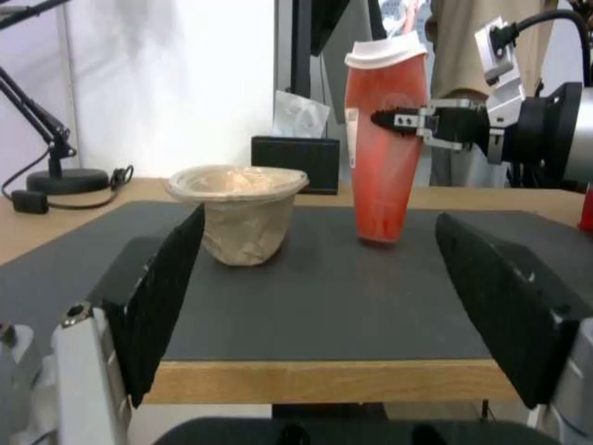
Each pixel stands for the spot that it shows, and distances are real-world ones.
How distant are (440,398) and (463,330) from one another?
5.1 cm

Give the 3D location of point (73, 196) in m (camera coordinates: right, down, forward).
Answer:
(-0.446, -0.042, 0.596)

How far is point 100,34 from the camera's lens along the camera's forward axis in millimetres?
772

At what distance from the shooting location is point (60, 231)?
1.362 feet

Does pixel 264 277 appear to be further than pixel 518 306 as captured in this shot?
Yes

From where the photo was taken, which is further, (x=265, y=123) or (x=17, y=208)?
(x=265, y=123)

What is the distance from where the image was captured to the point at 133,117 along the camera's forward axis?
807 mm

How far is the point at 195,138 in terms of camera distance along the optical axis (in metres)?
0.819

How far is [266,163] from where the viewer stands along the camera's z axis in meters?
0.667

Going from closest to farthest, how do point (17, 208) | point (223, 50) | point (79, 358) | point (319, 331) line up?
point (79, 358) → point (319, 331) → point (17, 208) → point (223, 50)

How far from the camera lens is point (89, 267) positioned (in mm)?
315

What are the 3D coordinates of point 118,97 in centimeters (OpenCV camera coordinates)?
(-47.7, -25.7, 79.8)

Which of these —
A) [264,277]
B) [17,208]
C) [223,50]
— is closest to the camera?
[264,277]

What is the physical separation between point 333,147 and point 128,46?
0.579m

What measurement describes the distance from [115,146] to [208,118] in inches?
10.53

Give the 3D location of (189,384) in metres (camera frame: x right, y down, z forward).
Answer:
(-0.072, 0.082, 0.202)

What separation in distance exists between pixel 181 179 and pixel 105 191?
42.9 centimetres

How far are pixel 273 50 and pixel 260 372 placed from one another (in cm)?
72.5

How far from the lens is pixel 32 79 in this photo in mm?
757

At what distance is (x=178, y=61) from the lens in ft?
2.579

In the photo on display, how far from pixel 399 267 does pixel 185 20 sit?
0.735 metres

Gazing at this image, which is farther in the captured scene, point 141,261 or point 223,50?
point 223,50

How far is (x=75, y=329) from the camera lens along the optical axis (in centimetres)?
6.9
